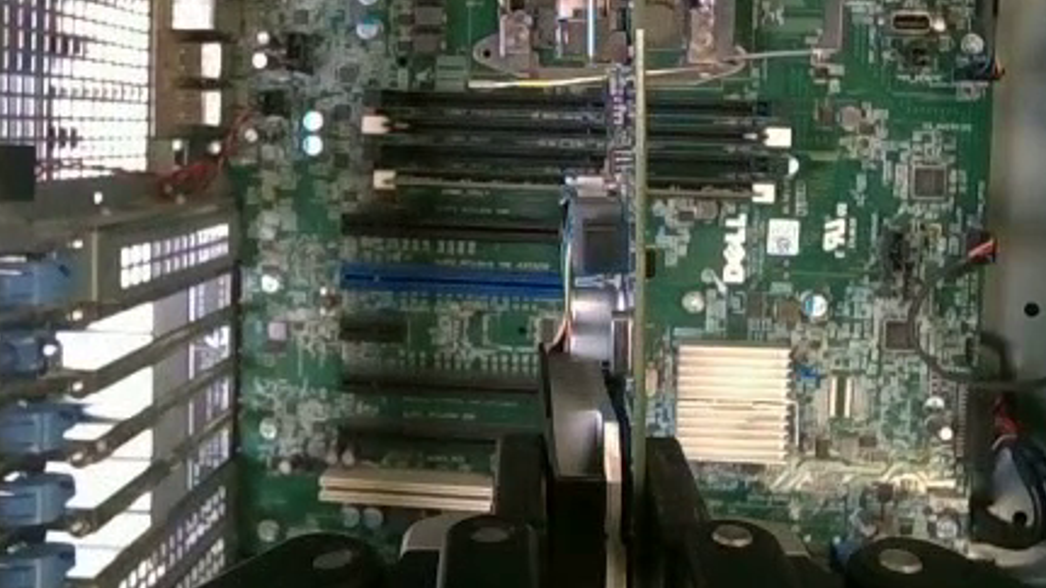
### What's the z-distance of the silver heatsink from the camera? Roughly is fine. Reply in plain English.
The silver heatsink has a depth from the camera of 357 millimetres.

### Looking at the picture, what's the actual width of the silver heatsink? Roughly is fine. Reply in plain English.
The physical width of the silver heatsink comes out to 41 millimetres.

